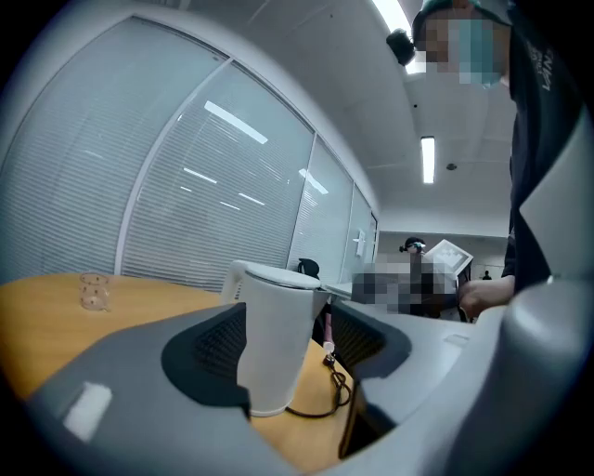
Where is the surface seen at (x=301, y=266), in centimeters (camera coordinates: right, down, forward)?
(4.1, 25.0, 116.0)

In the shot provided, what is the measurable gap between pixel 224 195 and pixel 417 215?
408.1 centimetres

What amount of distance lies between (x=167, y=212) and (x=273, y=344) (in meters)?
0.782

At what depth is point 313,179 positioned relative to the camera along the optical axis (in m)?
1.335

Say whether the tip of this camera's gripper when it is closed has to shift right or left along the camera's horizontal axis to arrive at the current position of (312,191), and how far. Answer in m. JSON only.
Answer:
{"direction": "right", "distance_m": 0.149}

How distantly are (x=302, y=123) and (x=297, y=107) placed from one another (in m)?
0.174

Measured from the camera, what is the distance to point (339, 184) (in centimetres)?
172.3

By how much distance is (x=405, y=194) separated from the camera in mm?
3119

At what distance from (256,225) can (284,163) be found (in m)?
0.569

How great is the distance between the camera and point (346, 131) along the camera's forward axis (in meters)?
1.871

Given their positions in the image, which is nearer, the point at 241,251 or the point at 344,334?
the point at 344,334

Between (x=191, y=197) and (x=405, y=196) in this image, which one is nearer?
(x=191, y=197)

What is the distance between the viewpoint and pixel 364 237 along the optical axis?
8.229ft

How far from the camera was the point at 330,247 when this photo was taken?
5.407 feet

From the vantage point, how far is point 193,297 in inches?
20.23

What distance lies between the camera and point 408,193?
306.4cm

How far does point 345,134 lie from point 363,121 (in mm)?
496

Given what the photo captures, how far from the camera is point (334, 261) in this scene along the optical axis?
1739mm

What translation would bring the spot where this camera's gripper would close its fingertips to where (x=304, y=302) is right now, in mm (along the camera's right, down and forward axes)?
(4, 37, 70)

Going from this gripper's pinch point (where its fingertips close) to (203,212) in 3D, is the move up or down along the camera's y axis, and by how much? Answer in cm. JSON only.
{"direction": "up", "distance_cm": 18.8}

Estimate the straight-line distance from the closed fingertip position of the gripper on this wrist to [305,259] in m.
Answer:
1.079

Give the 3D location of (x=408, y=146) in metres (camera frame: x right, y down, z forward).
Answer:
(2.104, -1.689, 1.924)

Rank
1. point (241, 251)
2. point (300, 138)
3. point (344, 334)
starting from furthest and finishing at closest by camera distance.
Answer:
point (300, 138), point (241, 251), point (344, 334)

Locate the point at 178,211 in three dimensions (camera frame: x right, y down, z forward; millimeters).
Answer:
(-611, -131, 597)

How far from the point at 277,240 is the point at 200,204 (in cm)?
59.4

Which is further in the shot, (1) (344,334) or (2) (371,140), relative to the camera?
(2) (371,140)

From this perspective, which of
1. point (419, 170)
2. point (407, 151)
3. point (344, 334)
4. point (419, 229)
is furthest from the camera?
point (419, 229)
